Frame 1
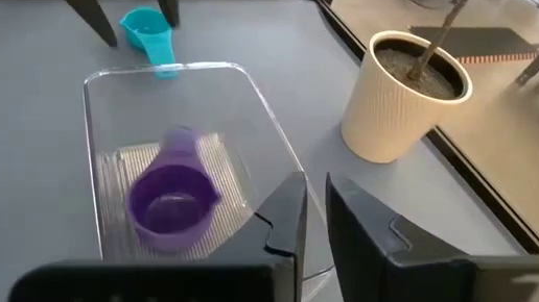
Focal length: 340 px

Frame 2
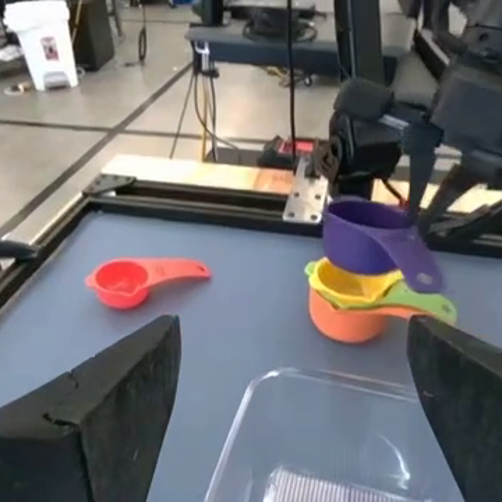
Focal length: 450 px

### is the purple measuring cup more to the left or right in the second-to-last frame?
Left

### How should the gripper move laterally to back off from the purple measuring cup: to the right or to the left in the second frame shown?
Left

